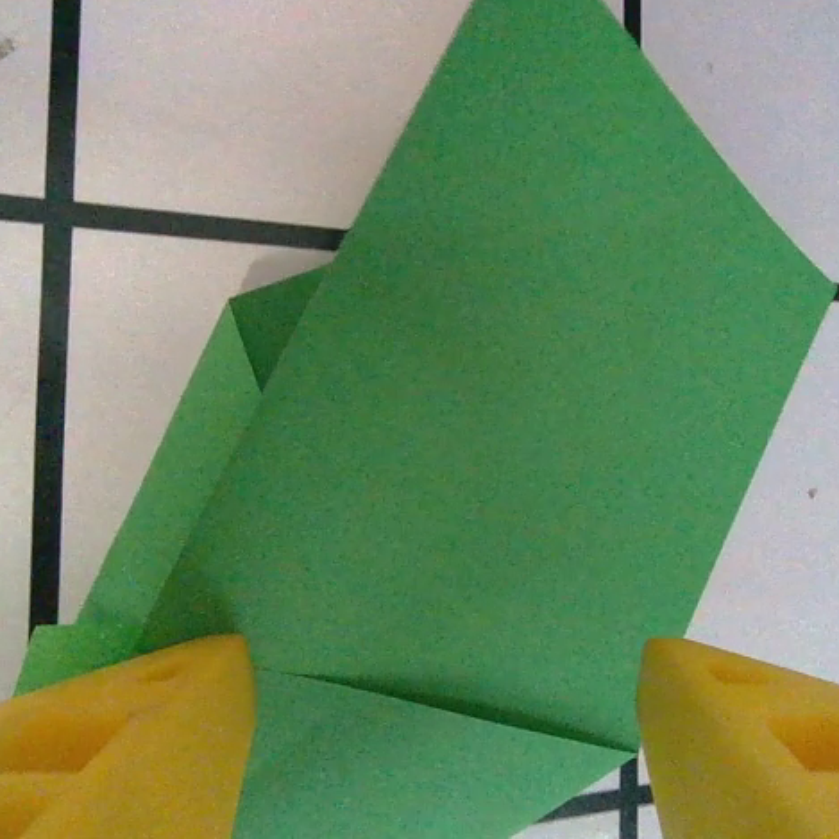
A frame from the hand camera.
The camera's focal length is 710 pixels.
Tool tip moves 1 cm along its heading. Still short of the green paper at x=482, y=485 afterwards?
Yep
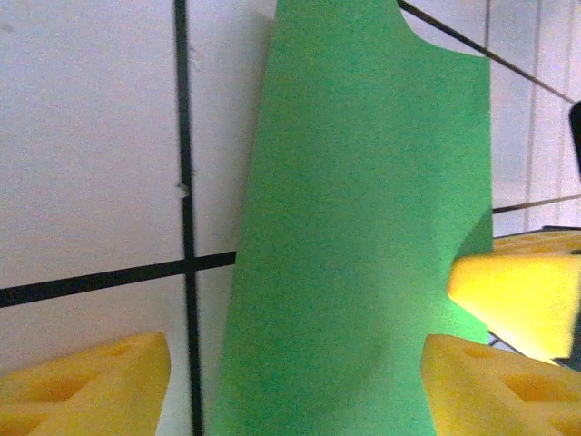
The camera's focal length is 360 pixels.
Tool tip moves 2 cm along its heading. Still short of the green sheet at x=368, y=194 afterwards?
Yep
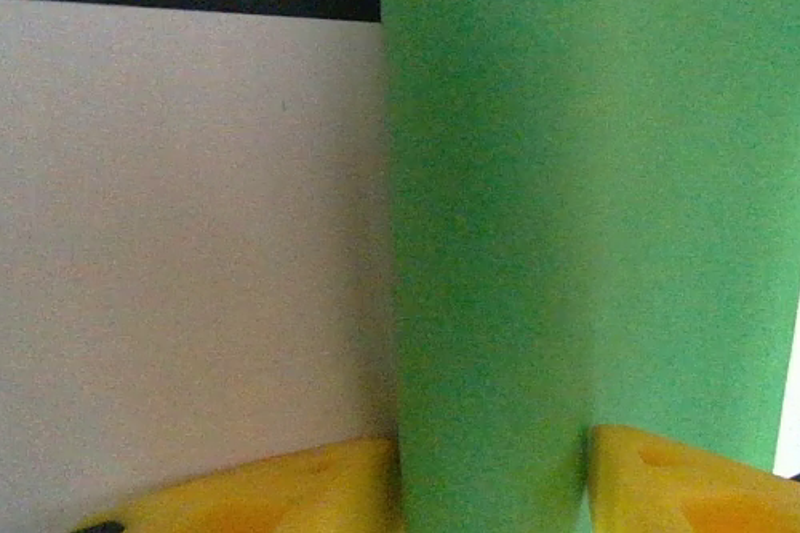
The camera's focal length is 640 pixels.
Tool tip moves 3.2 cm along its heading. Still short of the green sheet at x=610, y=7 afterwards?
Nope
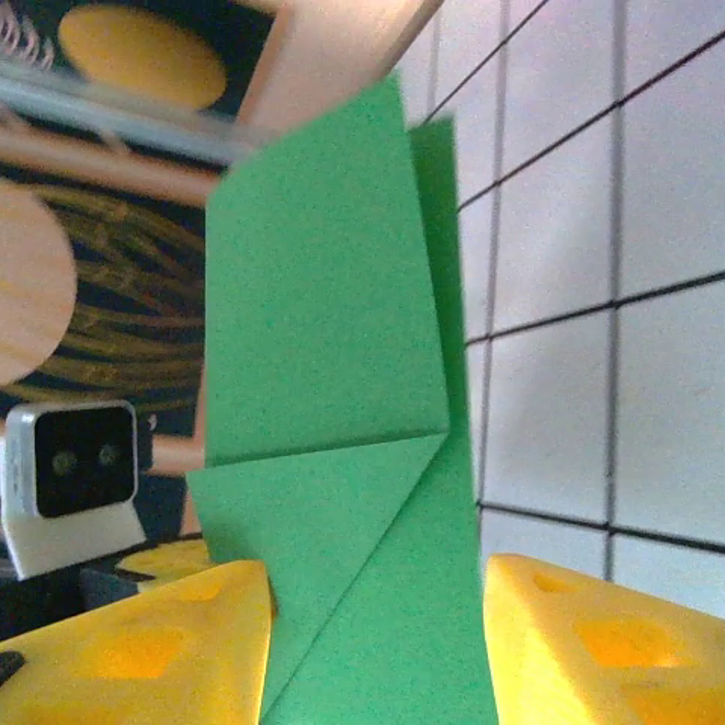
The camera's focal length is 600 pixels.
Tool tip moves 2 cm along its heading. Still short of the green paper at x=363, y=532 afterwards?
Yep
